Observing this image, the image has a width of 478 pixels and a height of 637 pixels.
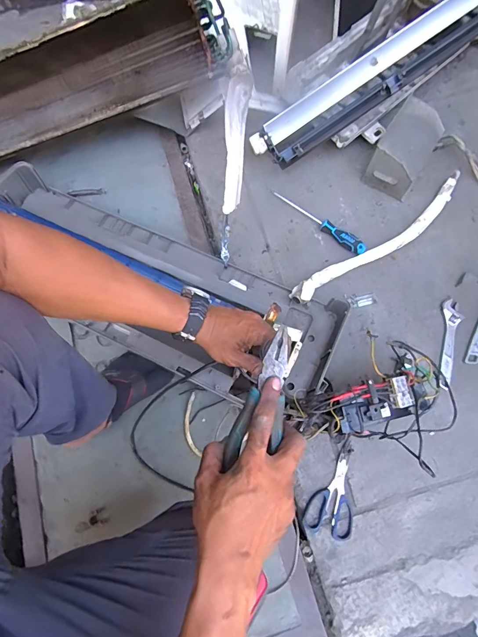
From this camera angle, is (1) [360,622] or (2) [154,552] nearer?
(2) [154,552]

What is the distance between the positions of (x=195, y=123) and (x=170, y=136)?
0.08 meters

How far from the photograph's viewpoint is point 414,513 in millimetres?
670

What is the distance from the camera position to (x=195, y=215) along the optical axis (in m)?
0.84

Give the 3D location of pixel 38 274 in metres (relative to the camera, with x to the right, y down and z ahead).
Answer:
(-0.192, -0.042, 0.329)

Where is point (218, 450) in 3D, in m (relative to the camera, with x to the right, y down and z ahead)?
(-0.021, 0.138, 0.361)

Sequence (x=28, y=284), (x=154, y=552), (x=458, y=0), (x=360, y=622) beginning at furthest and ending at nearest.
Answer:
(x=458, y=0), (x=360, y=622), (x=154, y=552), (x=28, y=284)

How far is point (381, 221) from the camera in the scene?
0.82 m

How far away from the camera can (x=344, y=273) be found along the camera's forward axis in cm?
77.0

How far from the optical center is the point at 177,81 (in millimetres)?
700

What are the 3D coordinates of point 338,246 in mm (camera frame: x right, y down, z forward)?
(229, -166, 792)

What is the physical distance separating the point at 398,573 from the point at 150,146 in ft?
3.56

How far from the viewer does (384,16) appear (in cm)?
90.2

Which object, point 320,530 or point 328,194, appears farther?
point 328,194

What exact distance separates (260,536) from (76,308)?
28.9 centimetres

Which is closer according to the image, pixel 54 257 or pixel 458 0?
pixel 54 257

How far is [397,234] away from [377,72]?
0.37 metres

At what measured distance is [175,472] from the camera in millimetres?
689

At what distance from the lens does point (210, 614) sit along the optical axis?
10.72 inches

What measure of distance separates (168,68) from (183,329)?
618 mm

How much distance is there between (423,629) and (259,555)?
60.3 centimetres

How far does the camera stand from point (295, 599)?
2.082ft

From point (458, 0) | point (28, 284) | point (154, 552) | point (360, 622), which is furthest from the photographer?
point (458, 0)
